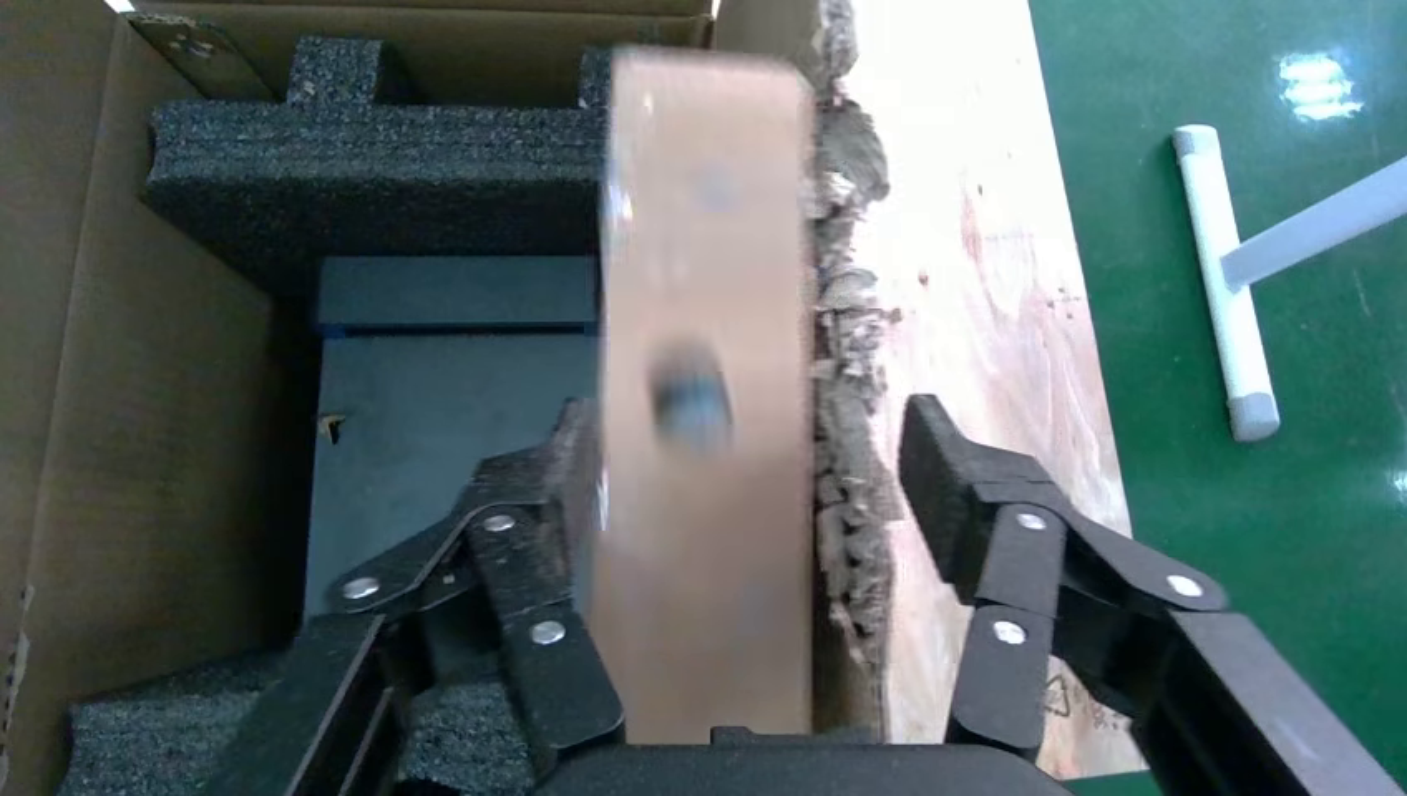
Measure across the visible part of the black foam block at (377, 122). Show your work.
Actual size ≈ 10.9 cm
Edge pixels: (371, 255), (382, 43)
Size in pixels = sqrt((382 - 371)^2 + (255 - 43)^2) = 212 px
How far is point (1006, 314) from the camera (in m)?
1.008
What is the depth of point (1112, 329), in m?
1.124
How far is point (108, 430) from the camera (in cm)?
32.0
